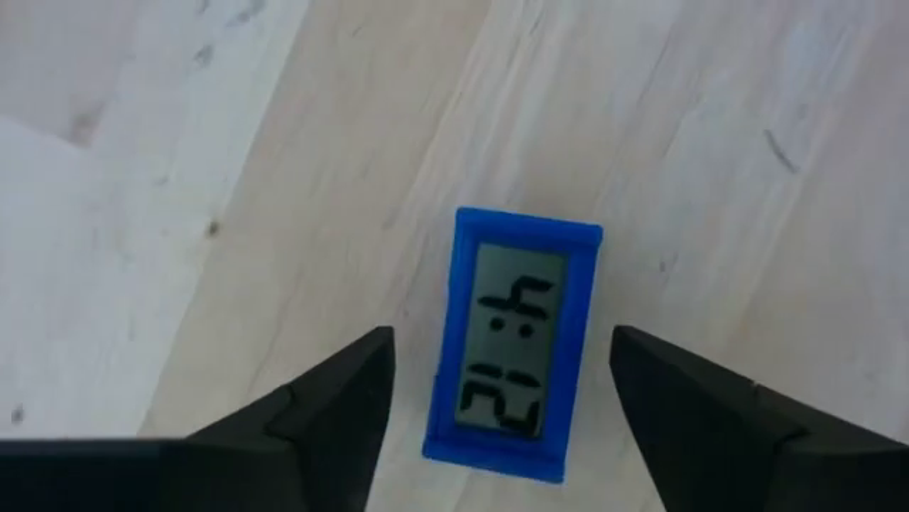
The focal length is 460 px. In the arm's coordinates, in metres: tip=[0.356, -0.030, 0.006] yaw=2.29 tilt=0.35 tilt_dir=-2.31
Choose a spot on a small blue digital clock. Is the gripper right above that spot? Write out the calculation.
Small blue digital clock: pixel (519, 290)
Going straight down, the gripper lands at: (500, 341)
Offset right in the image ~ 0.004 m
Offset up in the image ~ 0.012 m
Image right, in the arm's axes = (cos(yaw), sin(yaw)) = (cos(2.29), sin(2.29)) = (-0.659, 0.752)
Image up, in the arm's axes = (-sin(yaw), cos(yaw)) = (-0.752, -0.659)
Move = offset right * image right + offset up * image up = 0.004 * (-0.659, 0.752) + 0.012 * (-0.752, -0.659) = (-0.012, -0.005) m
Goal = tip + move = (0.356, -0.030) + (-0.012, -0.005) = (0.344, -0.035) m
Distance to move = sqrt((-0.012)**2 + (-0.005)**2) = 0.013 m
Lined up (within 0.02 m)? 0.013 < 0.02, so yes
